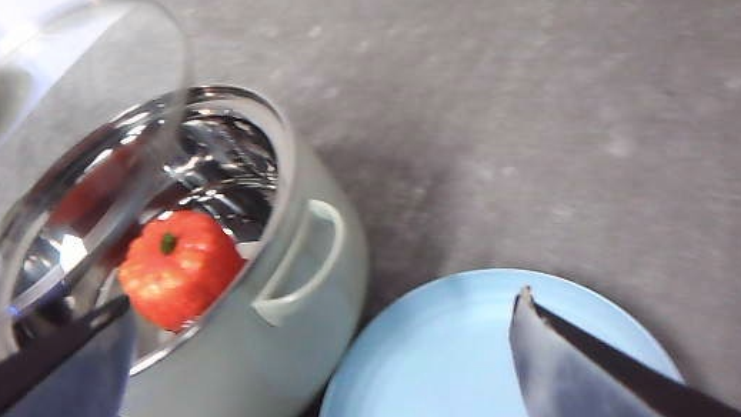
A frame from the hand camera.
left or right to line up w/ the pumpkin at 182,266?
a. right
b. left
b

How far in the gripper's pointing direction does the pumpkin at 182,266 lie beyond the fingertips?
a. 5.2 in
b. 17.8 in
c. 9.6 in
c

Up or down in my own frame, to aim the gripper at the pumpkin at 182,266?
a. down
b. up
a

